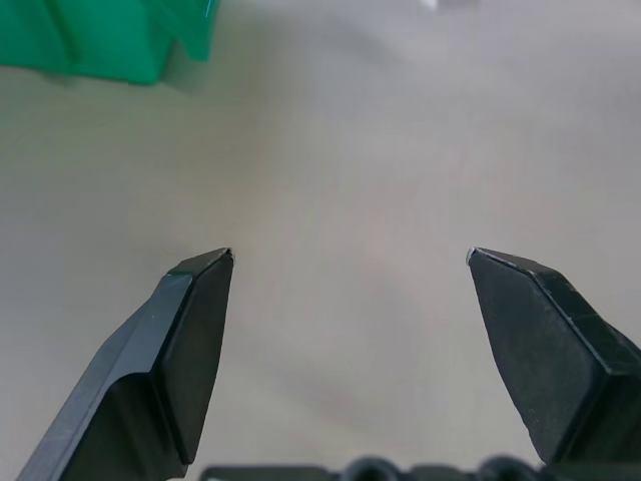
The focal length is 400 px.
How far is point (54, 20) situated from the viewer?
0.484 feet

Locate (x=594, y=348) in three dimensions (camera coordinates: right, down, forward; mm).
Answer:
(43, 17, 61)

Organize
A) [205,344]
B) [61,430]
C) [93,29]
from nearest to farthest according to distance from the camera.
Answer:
[61,430] → [205,344] → [93,29]

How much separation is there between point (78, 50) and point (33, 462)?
165 mm

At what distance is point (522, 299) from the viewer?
0.079 m

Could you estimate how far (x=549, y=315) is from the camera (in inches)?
2.75

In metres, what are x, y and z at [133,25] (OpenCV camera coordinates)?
(-0.072, -0.083, 0.150)

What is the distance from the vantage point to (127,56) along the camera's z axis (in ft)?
0.532

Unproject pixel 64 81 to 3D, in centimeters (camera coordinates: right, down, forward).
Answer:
(-11.4, -7.1, 17.3)

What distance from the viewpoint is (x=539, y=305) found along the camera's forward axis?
0.073m

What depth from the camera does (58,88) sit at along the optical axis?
0.172 meters

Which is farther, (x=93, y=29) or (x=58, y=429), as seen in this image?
(x=93, y=29)

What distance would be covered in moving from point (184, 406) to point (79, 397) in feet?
0.056

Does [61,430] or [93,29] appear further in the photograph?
[93,29]

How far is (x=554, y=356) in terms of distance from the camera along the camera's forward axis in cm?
6.8

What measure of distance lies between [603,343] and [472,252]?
0.146 ft

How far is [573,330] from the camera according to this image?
0.065 m

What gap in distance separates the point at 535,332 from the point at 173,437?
6.8 cm

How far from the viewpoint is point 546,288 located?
73 millimetres

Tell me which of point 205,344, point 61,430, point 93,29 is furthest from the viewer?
point 93,29

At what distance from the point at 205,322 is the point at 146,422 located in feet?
0.071

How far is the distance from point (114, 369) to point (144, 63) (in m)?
0.149

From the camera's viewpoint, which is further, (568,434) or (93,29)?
(93,29)
